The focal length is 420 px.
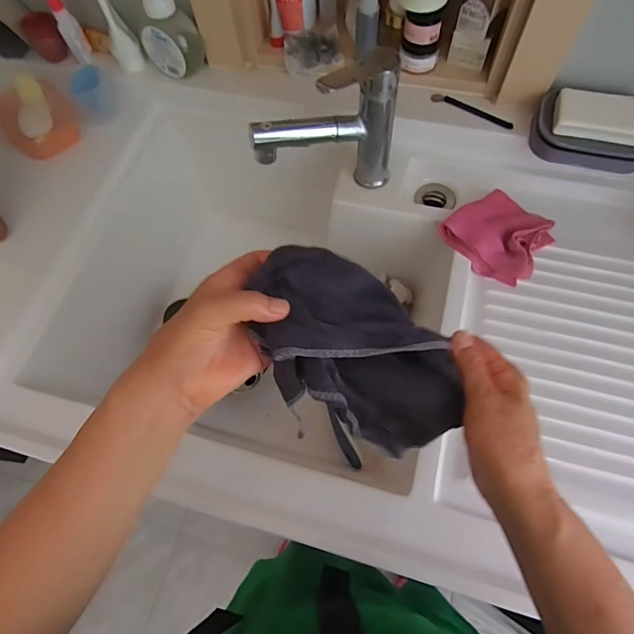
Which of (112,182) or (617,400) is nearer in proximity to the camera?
(617,400)

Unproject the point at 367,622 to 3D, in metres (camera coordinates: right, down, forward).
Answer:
(0.039, 0.236, 0.326)

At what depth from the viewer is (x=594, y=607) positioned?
0.245m

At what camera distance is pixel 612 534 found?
0.475 m

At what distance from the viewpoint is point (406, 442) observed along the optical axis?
366 mm

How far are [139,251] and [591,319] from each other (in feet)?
2.228

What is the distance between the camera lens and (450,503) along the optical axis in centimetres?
44.9

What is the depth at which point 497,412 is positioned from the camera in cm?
28.7

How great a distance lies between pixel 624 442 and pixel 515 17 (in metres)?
0.522

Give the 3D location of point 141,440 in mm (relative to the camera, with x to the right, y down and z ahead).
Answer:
(-118, 84, 284)

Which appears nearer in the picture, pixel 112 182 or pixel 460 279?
pixel 460 279

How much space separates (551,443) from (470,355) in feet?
1.057

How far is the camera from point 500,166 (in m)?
0.612

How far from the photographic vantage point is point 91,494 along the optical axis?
283 mm

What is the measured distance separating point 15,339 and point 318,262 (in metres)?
0.452

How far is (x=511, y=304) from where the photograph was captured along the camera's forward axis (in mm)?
564

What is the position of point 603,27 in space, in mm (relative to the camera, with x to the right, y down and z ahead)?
(471, -477, 693)

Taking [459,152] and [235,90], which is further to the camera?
[235,90]

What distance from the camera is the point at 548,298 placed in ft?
1.797

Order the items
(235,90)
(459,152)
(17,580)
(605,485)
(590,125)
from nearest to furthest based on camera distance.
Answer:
(17,580)
(605,485)
(590,125)
(459,152)
(235,90)

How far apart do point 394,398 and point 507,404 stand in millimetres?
85

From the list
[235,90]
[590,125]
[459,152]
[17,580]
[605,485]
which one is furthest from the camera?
[235,90]

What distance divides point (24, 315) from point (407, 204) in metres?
0.549
